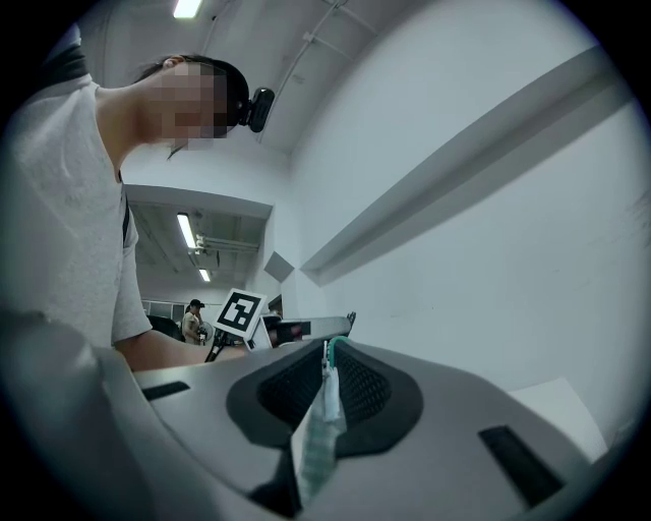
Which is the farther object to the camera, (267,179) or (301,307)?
(267,179)

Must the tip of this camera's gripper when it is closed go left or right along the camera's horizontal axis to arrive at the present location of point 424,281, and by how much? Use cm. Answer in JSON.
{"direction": "right", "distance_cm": 38.6}

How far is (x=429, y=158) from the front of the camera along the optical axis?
0.394m

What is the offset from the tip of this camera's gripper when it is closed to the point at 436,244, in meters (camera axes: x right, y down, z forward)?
(0.421, -0.120, 0.404)

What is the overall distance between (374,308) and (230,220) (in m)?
3.414

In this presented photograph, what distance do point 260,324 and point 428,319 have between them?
0.588 metres

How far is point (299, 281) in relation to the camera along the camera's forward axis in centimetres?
112.2

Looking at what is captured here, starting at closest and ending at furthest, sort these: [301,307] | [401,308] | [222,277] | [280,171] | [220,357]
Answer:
[220,357] → [401,308] → [301,307] → [280,171] → [222,277]

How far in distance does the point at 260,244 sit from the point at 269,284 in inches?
47.83

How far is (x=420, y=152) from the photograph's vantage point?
41.1 centimetres

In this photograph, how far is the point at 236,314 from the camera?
0.187m

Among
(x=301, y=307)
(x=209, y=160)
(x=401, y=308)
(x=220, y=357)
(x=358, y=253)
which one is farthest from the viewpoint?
(x=209, y=160)

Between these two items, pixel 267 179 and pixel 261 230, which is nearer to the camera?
pixel 267 179

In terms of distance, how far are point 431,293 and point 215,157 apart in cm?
211.4

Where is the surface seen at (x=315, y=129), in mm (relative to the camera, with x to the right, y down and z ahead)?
(-112, -1272, 1204)

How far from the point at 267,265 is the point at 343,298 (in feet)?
2.513

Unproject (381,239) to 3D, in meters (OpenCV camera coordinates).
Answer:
(0.270, -0.113, 0.735)

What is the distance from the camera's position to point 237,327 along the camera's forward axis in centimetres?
17.5

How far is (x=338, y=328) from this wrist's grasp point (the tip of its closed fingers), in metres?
0.113

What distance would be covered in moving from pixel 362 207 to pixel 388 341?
2.040 ft

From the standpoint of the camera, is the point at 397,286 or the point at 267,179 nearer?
the point at 397,286

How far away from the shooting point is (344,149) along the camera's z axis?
0.795 m

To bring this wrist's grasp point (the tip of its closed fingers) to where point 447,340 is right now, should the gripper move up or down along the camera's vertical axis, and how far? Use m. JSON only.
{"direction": "down", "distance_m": 0.226}

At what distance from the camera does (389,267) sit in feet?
2.264

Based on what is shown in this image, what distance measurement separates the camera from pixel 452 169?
43.0 cm

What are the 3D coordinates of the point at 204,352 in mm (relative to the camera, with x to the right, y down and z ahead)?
(-175, 129, 167)

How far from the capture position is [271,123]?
135.9 centimetres
